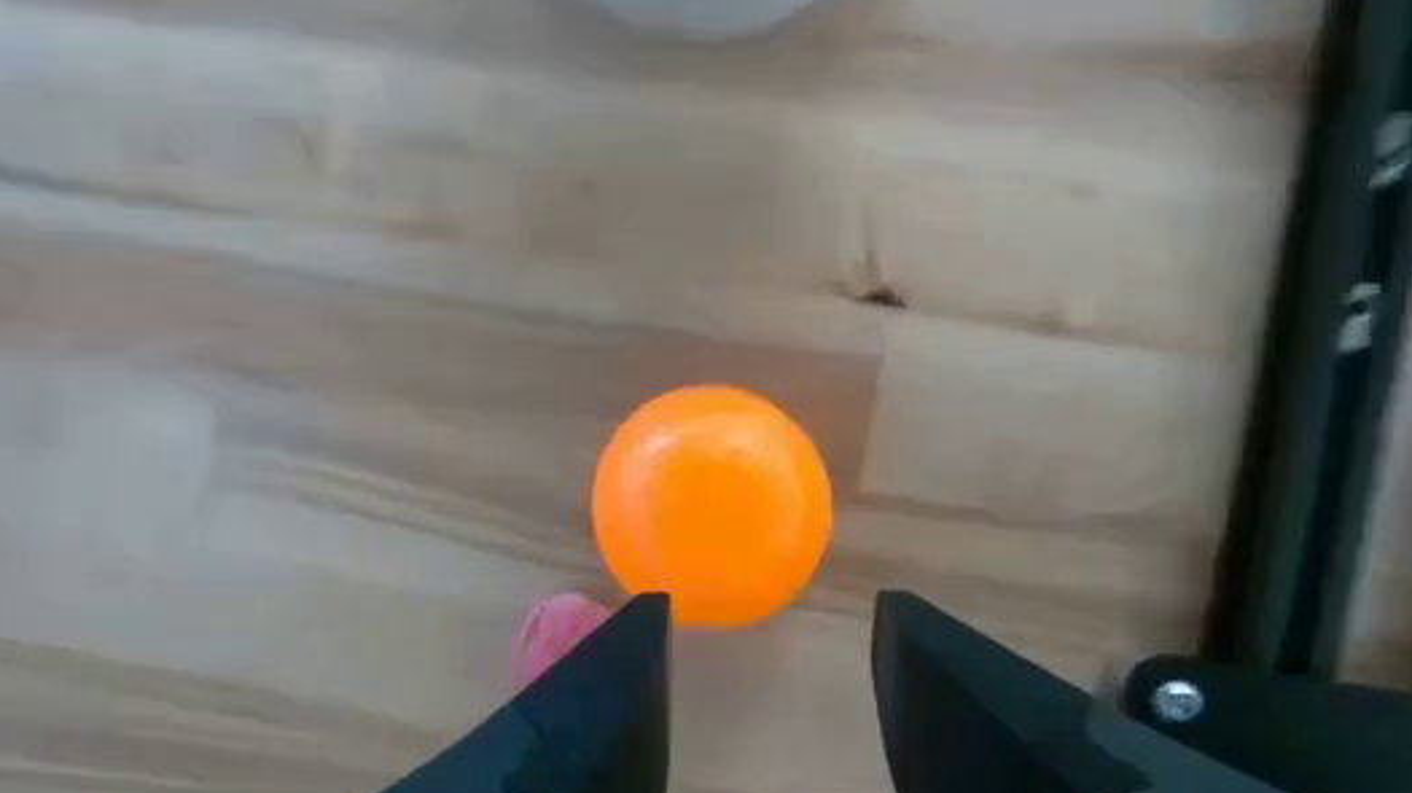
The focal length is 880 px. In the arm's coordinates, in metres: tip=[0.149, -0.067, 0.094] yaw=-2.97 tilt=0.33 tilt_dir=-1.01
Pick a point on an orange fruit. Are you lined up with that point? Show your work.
Orange fruit: pixel (716, 504)
Going straight down, the gripper lands at: (796, 555)
Offset right in the picture ≈ -0.015 m
Offset up in the picture ≈ 0.011 m
Picture right, in the arm's axes = (cos(yaw), sin(yaw)) = (cos(-2.97), sin(-2.97)) = (-0.985, -0.171)
Picture up, in the arm's axes = (-sin(yaw), cos(yaw)) = (0.171, -0.985)
Move = offset right · picture right + offset up · picture up = -0.015 · (-0.985, -0.171) + 0.011 · (0.171, -0.985) = (0.017, -0.008) m
Goal = tip + move = (0.149, -0.067) + (0.017, -0.008) = (0.166, -0.075) m
Distance to move = √(0.017² + (-0.008)²) = 0.019 m
Lined up (within 0.02 m)? 0.019 < 0.02, so yes
